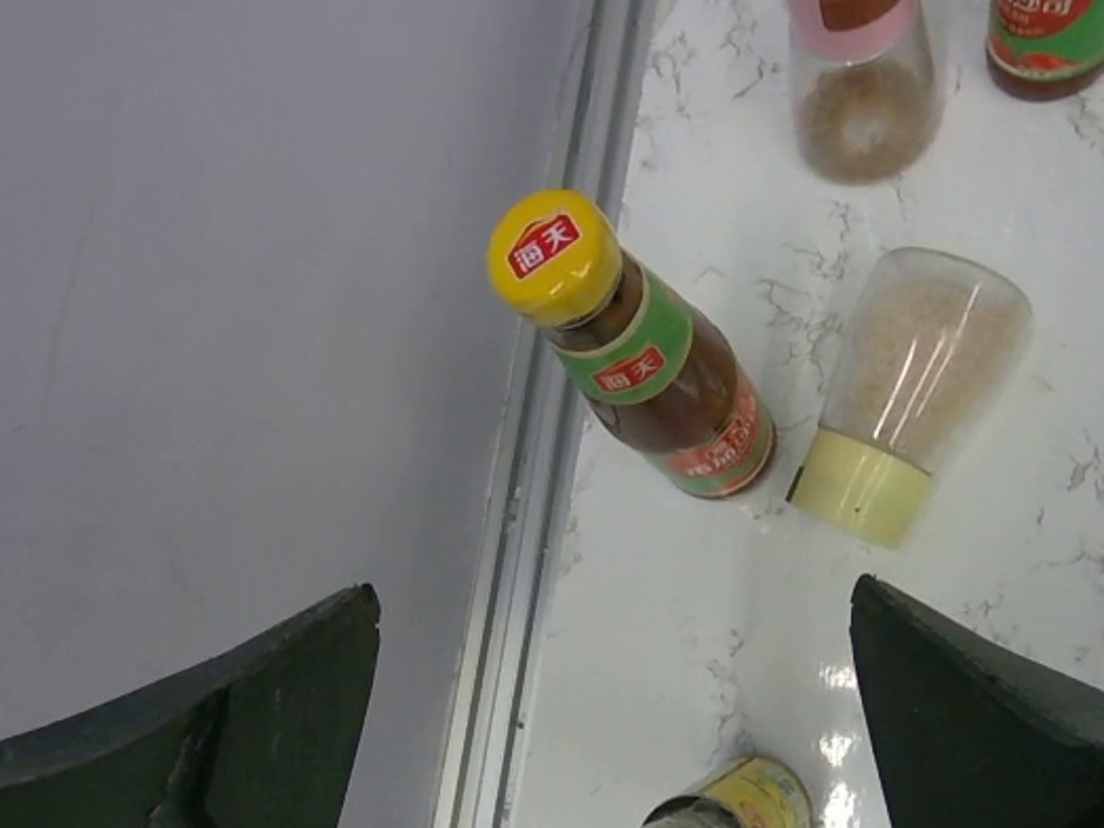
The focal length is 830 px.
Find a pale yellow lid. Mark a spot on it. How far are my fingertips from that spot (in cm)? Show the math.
Where the fingertips would meet: at (611, 599), depth ≈ 14.9 cm
Pale yellow lid: at (858, 487), depth ≈ 30.9 cm
Forward = object depth − fingertip depth = 30.9 − 14.9 = 16.0 cm
Right of the fingertips ≈ 9.1 cm
Down from the fingertips ≈ -2.2 cm
Total distance = √(forward² + right² + down²) = √(16.0² + 9.1² + (-2.2)²) = 18.5 cm
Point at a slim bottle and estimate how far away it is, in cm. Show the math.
Pixel: (647, 361)
Edge pixels: (584, 393), (680, 298)
Span in pixels = √((680 − 584)² + (393 − 298)²) = 135 px
Real span ≈ 4.0 cm
Depth = focal length × real span / span in pixels = 830 × 4.0 / 135 = 24.6 cm
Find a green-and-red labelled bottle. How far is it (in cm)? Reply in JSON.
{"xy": [1052, 34], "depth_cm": 32.1}
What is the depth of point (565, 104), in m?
0.495
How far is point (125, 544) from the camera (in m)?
0.261
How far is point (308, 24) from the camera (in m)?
0.312
